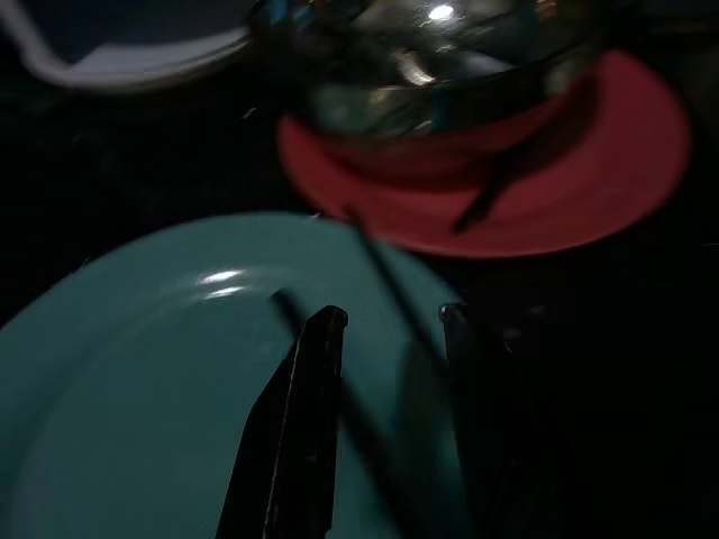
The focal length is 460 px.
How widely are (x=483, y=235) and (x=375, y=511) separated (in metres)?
0.118

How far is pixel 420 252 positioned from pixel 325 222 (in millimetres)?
45

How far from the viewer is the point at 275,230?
204mm

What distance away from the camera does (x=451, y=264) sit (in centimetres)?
20.0

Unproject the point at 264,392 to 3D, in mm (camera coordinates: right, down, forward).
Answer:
(-17, 22, 79)

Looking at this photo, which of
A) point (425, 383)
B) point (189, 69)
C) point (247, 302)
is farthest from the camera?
point (189, 69)

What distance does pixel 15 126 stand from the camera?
0.332 m

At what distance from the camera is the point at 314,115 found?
0.192 meters

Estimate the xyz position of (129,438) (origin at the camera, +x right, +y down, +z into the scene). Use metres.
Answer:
(-0.086, 0.065, 0.167)

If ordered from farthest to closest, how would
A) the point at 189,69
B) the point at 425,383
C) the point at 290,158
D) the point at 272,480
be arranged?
the point at 189,69, the point at 290,158, the point at 425,383, the point at 272,480

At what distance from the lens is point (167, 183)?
0.868ft

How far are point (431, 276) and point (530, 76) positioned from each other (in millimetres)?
84

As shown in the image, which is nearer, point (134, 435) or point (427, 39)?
point (134, 435)

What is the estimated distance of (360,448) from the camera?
15.0cm

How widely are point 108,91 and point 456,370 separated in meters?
0.347

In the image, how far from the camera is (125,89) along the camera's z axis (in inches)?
12.82

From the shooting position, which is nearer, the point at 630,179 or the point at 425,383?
the point at 425,383

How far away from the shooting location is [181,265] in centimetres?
20.3

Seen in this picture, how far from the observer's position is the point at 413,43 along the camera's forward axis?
24.1 centimetres

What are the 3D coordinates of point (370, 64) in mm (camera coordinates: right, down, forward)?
(4, -104, 235)

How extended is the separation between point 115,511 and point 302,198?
0.514ft

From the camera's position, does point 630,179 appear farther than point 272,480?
Yes

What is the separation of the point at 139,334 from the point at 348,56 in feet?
0.550
